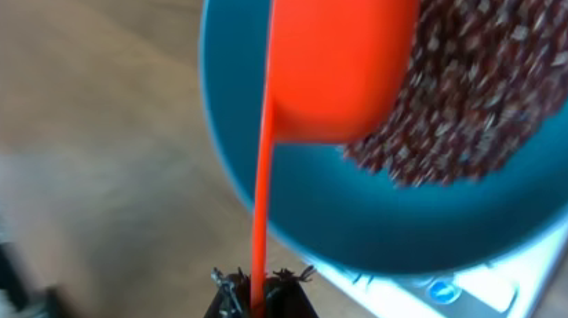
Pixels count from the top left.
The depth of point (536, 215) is 13.3 cm.
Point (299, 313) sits 7.5 cm from the camera.
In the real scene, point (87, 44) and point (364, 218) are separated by 43.1 cm, point to point.
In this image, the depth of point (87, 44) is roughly 50.0 cm.
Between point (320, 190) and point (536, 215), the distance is 9.3 cm.
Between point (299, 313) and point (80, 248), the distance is 52.9 cm.
